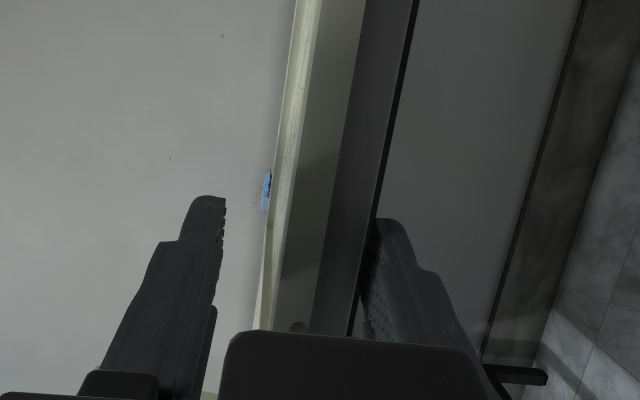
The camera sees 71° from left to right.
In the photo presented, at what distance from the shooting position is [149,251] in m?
0.96

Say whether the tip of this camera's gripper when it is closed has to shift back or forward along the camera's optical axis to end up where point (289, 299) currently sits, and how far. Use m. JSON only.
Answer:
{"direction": "back", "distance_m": 0.020}

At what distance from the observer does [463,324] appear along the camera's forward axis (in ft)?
3.54

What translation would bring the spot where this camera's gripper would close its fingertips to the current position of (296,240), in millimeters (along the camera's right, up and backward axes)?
(2, 3, 25)

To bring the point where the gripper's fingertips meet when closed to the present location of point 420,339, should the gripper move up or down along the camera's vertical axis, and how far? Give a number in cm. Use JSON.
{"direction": "down", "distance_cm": 1.8}

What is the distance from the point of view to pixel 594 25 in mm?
898

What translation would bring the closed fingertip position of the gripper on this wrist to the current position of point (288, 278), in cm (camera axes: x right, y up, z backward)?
(-0.1, -0.9, 2.2)

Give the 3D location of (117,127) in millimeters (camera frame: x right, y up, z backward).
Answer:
(-398, 142, -880)

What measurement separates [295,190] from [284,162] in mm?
245

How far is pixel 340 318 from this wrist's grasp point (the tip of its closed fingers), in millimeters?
45

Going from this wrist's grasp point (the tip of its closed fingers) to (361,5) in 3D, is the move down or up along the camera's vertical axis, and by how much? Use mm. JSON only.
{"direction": "up", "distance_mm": 65}

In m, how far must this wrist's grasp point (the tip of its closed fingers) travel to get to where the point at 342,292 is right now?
0.04

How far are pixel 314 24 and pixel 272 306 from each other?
0.279 ft

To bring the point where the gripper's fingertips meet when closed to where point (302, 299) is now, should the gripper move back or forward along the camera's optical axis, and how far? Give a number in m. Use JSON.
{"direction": "back", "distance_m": 0.020}

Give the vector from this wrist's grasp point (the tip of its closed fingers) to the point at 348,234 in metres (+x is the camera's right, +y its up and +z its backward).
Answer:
(0.019, 0.001, -0.015)

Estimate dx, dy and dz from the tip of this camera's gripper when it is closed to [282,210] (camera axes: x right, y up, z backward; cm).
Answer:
(-1.7, 0.7, -14.5)

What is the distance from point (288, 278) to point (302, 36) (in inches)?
10.13

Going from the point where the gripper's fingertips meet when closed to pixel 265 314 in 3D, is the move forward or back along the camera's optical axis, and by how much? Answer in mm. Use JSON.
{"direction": "forward", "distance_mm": 117}

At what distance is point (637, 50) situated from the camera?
91.9 cm

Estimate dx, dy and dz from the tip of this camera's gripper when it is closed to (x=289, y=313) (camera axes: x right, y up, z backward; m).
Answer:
(-0.001, -0.021, 0.019)
